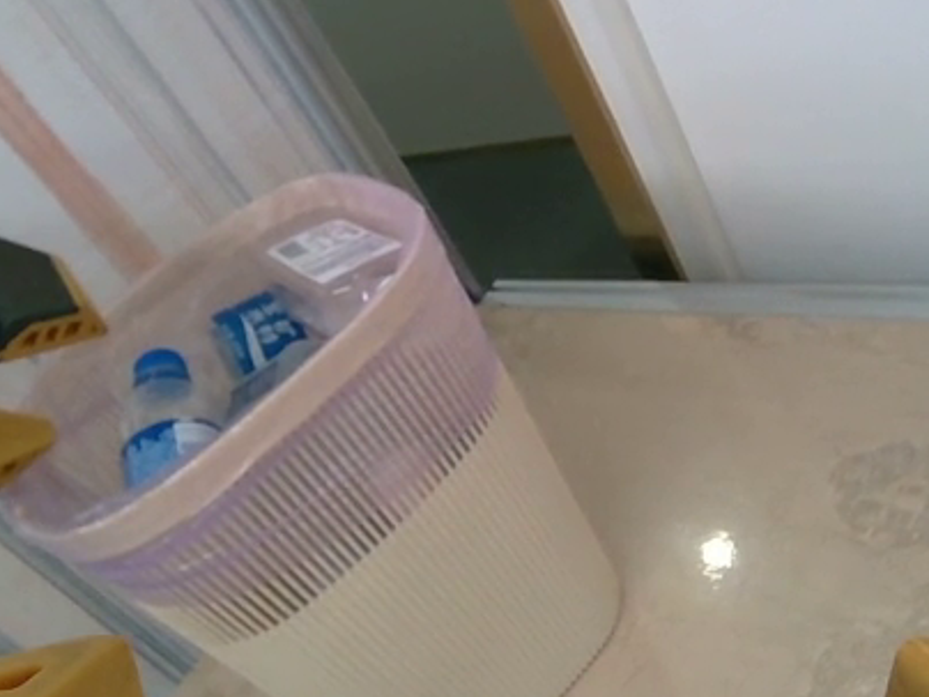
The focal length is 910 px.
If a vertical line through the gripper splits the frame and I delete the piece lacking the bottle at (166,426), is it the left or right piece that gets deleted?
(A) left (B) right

(B) right

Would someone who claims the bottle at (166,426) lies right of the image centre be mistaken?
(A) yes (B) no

(A) yes

